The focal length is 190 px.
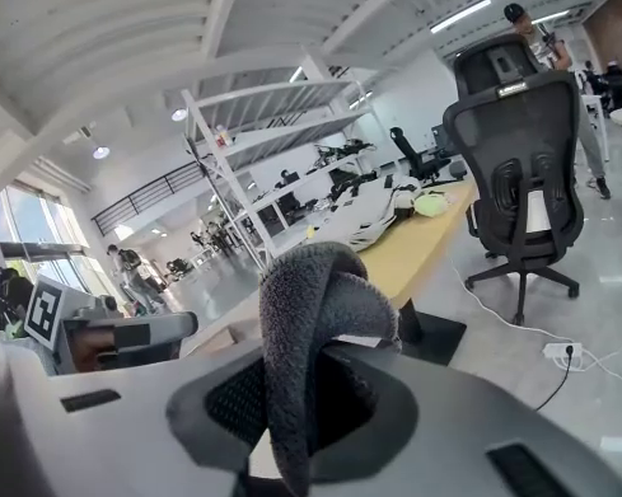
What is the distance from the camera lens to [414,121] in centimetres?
449.7

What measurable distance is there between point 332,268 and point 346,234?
468mm

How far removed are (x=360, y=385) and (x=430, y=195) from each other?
61.5 centimetres

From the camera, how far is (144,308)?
3045 mm

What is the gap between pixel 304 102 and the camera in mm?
1959

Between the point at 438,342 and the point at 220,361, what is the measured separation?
3.722ft

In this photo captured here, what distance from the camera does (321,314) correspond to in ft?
0.275

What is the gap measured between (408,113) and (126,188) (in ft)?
29.056

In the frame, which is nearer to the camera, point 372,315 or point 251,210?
point 372,315

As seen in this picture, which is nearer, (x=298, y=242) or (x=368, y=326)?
(x=368, y=326)

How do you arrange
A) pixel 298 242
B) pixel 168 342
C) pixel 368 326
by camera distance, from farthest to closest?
pixel 298 242 → pixel 168 342 → pixel 368 326

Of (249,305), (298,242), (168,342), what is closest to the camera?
(168,342)

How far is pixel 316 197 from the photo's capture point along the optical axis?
195.15 inches

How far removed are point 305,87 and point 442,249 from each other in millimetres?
2018

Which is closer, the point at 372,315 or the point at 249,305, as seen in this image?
the point at 372,315

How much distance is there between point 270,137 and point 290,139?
461 mm

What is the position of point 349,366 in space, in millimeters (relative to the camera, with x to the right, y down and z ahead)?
(17, 50, 74)

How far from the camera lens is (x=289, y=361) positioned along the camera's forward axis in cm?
7.4

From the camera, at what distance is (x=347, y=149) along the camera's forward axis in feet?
6.531

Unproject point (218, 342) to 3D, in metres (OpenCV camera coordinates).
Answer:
(-0.811, 0.843, 1.499)

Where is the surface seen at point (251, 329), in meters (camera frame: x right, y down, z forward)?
(-0.591, 0.822, 1.795)

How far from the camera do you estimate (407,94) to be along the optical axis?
4134 mm

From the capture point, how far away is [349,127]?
2417 mm
